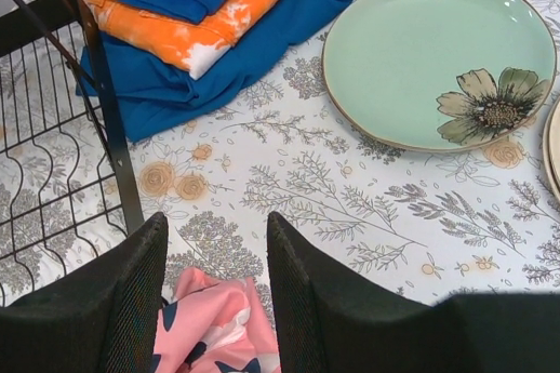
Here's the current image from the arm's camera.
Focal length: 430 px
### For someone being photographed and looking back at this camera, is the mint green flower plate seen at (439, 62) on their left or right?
left

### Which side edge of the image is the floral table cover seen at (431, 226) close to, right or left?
right

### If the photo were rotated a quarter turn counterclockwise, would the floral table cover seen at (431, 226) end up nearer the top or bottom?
top

